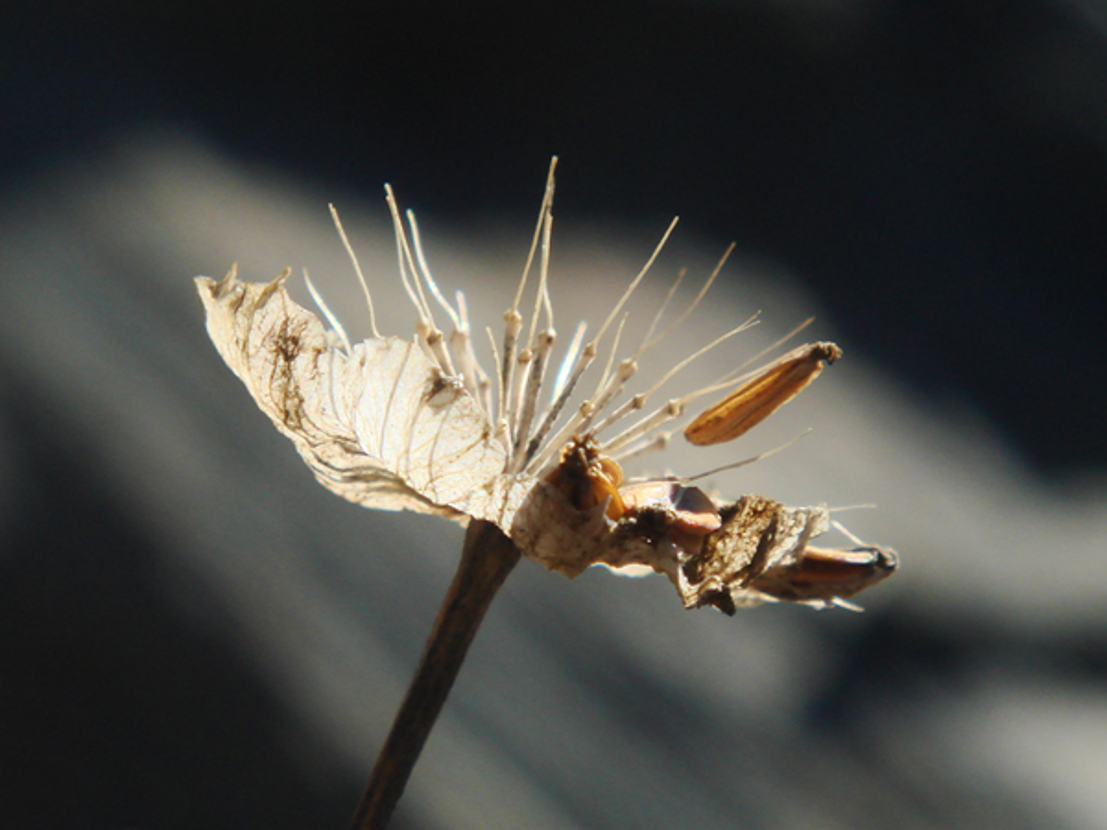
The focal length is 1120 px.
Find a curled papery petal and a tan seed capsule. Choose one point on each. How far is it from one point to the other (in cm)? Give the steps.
Curled papery petal: pixel (362, 408), depth ≈ 3.7 cm
Tan seed capsule: pixel (761, 395), depth ≈ 4.0 cm
Gap across the image ≈ 1.4 cm
Depth gap = 4.0 − 3.7 = 0.3 cm
Total distance = √(gap across the image² + depth gap²) = √(1.4² + 0.3²) = 1.4 cm
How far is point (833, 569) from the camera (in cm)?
4.2
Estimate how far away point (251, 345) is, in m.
0.038
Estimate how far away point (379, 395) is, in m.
0.036
